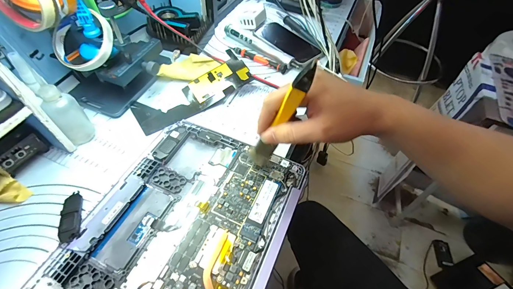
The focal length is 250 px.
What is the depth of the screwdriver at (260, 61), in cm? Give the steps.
Edges: (233, 48), (286, 70)
Physical span across the view ≈ 11.3 cm
Apparent span = sqrt((286 - 233)^2 + (70 - 48)^2) = 57 px
Distance = focal length * physical span / apparent span = 250 * 11.3 / 57 = 49.6 cm
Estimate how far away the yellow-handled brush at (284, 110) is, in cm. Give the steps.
Edges: (316, 60), (254, 163)
Physical span across the view ≈ 12.8 cm
Apparent span = sqrt((316 - 254)^2 + (163 - 60)^2) = 120 px
Distance = focal length * physical span / apparent span = 250 * 12.8 / 120 = 26.7 cm
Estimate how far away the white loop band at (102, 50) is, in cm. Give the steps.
Edges: (57, 58), (111, 27)
Physical span across the view ≈ 8.6 cm
Apparent span = sqrt((111 - 57)^2 + (58 - 27)^2) = 62 px
Distance = focal length * physical span / apparent span = 250 * 8.6 / 62 = 34.7 cm
